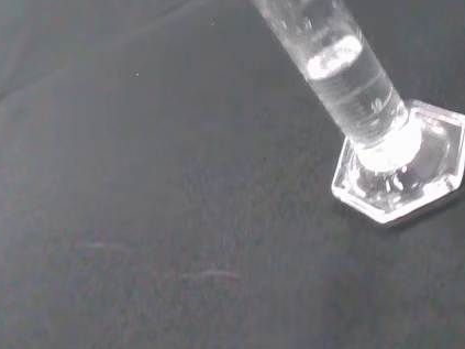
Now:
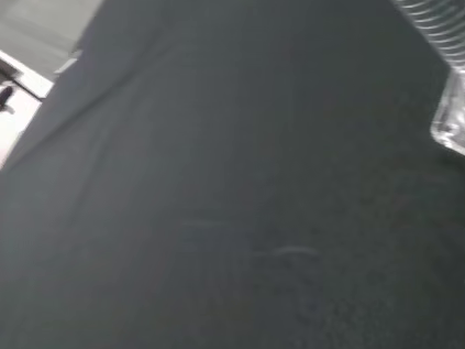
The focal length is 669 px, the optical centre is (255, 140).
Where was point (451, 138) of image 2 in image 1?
[345, 194]
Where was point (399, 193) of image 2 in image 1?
[304, 232]
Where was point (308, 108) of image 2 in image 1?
[215, 152]
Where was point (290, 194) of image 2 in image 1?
[207, 226]
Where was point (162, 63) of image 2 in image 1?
[45, 85]
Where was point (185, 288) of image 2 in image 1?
[109, 305]
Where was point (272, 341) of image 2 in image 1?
[204, 348]
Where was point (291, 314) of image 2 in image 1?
[219, 326]
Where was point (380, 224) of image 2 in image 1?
[290, 256]
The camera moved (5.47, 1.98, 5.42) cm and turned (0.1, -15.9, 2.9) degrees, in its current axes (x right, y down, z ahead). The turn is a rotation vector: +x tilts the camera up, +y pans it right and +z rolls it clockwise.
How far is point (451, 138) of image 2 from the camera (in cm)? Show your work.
Match in image 1: (345, 194)
Lens distortion: small
Without the rotation = (345, 194) rotated by (-0.1, 15.9, -2.9) degrees = (550, 190)
Disparity in x = 550 - 451 = 99 px
Pixels from centre = 550 - 255 = 295 px
Depth = (focal length * move right - pixels from centre * move ahead) / disparity = (669 * 5.47 - 295 * 5.42) / 99 = (3659.43 - 1598.9) / 99 = 2060.53 / 99 = 20.8 cm
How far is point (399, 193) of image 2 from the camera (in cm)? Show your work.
Match in image 1: (304, 232)
Lens distortion: small
Without the rotation = (304, 232) rotated by (-0.1, 15.9, -2.9) degrees = (505, 231)
Disparity in x = 505 - 399 = 106 px
Pixels from centre = 505 - 255 = 250 px
Depth = (focal length * move right - pixels from centre * move ahead) / disparity = (669 * 5.47 - 250 * 5.42) / 106 = (3659.43 - 1355) / 106 = 2304.43 / 106 = 21.7 cm
